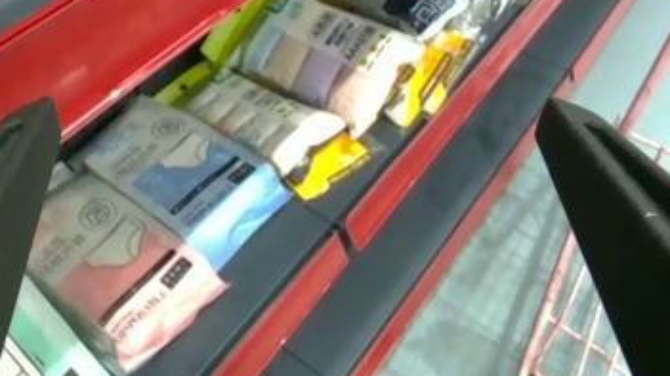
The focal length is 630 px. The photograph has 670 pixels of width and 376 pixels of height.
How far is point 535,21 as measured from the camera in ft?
2.917

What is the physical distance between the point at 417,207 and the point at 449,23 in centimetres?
44.5

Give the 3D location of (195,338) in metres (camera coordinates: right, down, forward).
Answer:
(-0.124, 0.133, 0.548)

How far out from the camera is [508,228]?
123.8cm

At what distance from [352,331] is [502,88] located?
612 mm

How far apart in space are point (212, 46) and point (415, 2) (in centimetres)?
24.6

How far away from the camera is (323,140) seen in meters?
0.667

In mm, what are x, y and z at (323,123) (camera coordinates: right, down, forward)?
(-14, -69, 669)

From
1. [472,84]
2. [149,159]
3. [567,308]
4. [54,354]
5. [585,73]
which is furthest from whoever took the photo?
[585,73]

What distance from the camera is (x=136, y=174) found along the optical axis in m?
0.605

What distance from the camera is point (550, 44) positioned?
1.382 meters

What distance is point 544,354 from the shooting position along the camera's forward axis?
107.2 centimetres

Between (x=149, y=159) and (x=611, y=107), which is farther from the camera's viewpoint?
(x=611, y=107)

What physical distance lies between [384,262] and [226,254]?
495 mm

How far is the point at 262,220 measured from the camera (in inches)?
24.43

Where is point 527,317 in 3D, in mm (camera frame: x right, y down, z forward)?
(328, 223, 1146)

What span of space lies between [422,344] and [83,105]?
970 mm

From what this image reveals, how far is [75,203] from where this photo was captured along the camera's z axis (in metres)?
0.589

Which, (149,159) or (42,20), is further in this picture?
(149,159)

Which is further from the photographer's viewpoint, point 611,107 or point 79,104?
point 611,107

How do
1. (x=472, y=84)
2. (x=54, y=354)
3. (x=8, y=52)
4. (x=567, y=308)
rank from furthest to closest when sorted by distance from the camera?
(x=567, y=308) > (x=472, y=84) > (x=54, y=354) > (x=8, y=52)

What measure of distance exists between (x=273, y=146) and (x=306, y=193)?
6.1cm

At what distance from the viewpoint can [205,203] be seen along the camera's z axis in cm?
58.7
